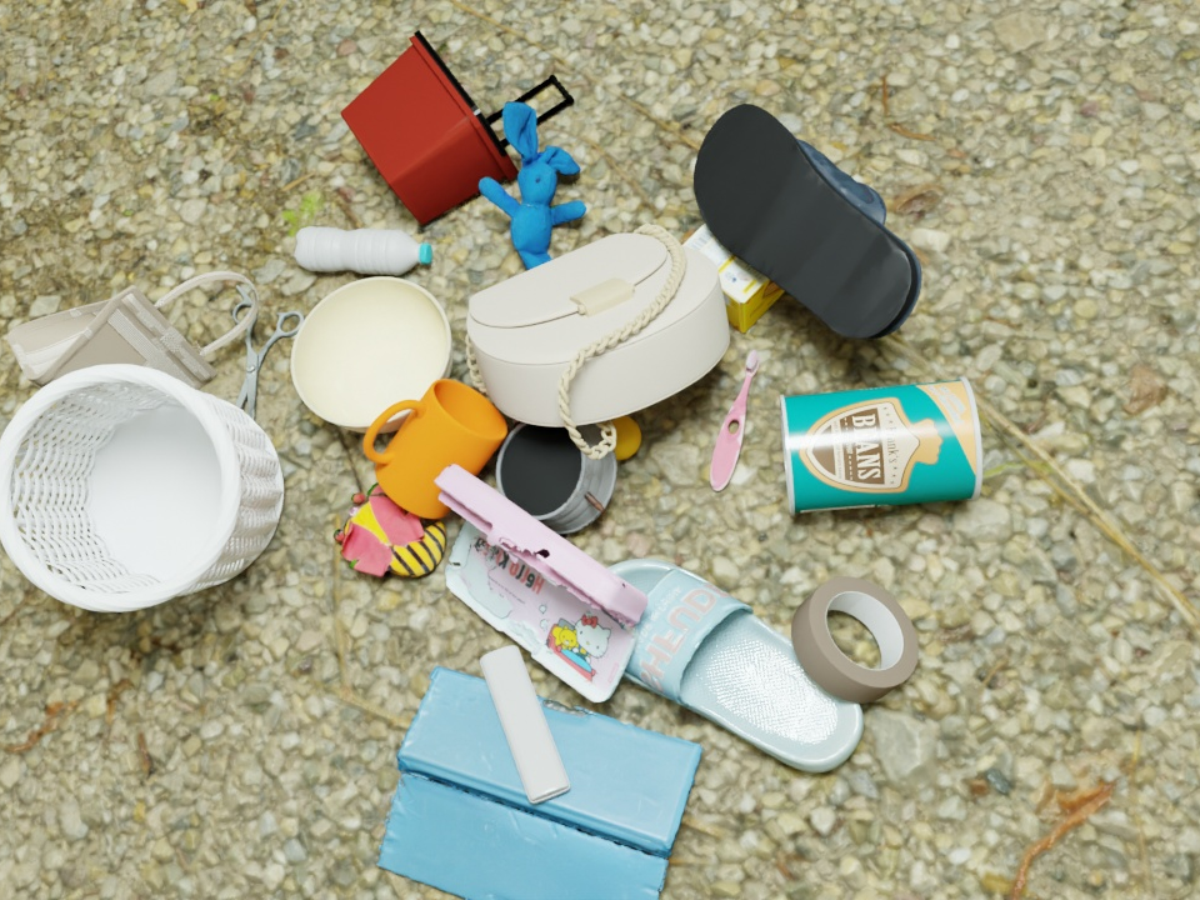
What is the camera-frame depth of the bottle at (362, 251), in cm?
113.2
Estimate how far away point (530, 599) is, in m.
0.869
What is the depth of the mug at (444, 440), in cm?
98.3
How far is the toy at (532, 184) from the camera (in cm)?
109.7
